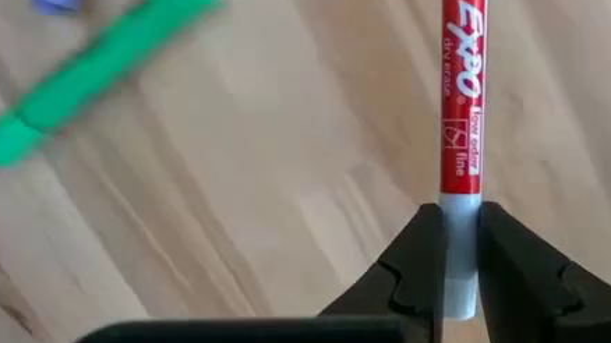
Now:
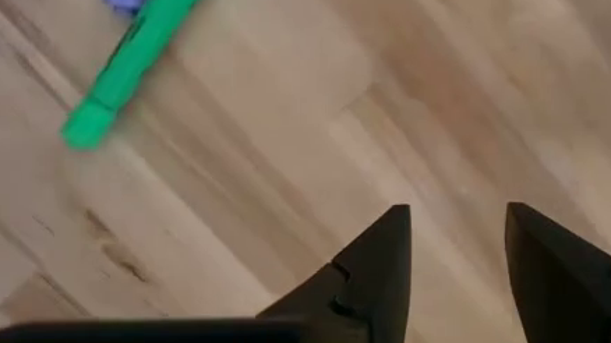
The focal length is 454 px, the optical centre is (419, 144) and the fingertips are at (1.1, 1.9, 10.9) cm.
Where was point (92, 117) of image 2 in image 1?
[13, 134]
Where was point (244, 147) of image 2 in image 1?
[194, 200]
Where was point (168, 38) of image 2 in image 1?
[132, 65]
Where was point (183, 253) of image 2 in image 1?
[88, 306]
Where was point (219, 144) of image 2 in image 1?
[164, 193]
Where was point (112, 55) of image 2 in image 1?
[56, 69]
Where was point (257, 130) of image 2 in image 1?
[213, 186]
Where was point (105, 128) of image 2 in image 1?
[26, 149]
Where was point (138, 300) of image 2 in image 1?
out of view
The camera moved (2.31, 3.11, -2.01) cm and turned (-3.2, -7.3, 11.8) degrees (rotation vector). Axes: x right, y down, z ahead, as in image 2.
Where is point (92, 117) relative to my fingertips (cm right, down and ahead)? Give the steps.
In image 1: (13, 134)
Lens distortion: small
With the camera's turn undone = (13, 134) rotated by (3.2, 7.3, -11.8) degrees = (111, 181)
Parallax in y = 181 − 117 = 64 px
Pixels from centre = 181 − 144 = 37 px
Depth = (focal length × move down − pixels from centre × move ahead) / parallax = (454 × 3.11 − 37 × (-2.01)) / 64 = (1411.94 − (-74.37)) / 64 = 1486.31 / 64 = 23.2 cm
Right of the camera ≈ -17.0 cm
Down from the camera ≈ -1.4 cm
From the fingertips = (right, down, depth) − fingertips = (-17.0, -1.4, 23.2) − (1.1, 1.9, 10.9) = (-18.1, -3.3, 12.3) cm
Between the fingers? no
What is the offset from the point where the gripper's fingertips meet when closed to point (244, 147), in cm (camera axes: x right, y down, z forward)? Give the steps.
In image 1: (194, 200)
Lens distortion: small
With the camera's turn undone = (194, 200) rotated by (3.2, 7.3, -11.8) degrees = (276, 209)
Parallax in y = 209 − 147 = 62 px
Pixels from centre = 209 − 144 = 65 px
Depth = (focal length × move down − pixels from centre × move ahead) / parallax = (454 × 3.11 − 65 × (-2.01)) / 62 = (1411.94 − (-130.65)) / 62 = 1542.59 / 62 = 24.9 cm
Right of the camera = (x − centre x) × depth / focal length = (244 − 419) × 24.9 / 454 = -9.6 cm
Down from the camera = (y − centre y) × depth / focal length = (147 − 144) × 24.9 / 454 = 0.2 cm
From the fingertips = (right, down, depth) − fingertips = (-9.6, 0.2, 24.9) − (1.1, 1.9, 10.9) = (-10.7, -1.7, 14.0) cm
Between the fingers? no
